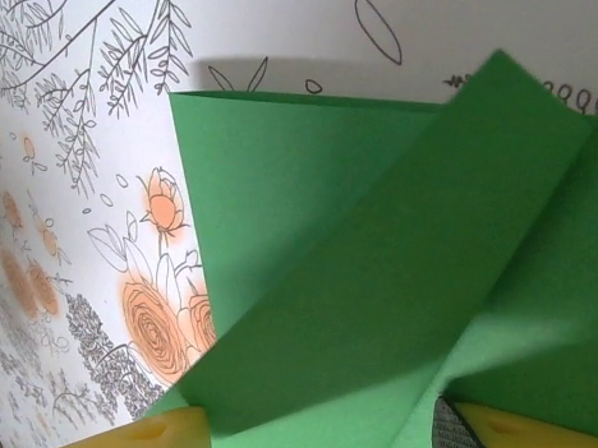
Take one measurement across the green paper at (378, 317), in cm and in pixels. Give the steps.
Real size ≈ 3.0 cm
Edge pixels: (309, 251), (435, 371)
Size in pixels = √((435 − 309)² + (371 − 251)²) = 174 px
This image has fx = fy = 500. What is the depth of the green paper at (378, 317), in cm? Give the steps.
Depth = focal length × real size / size in pixels = 500 × 3.0 / 174 = 8.6 cm
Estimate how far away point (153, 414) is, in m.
0.092
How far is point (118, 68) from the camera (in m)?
0.128
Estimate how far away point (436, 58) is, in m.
0.071
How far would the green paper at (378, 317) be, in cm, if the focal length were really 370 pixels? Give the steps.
Depth = focal length × real size / size in pixels = 370 × 3.0 / 174 = 6.4 cm
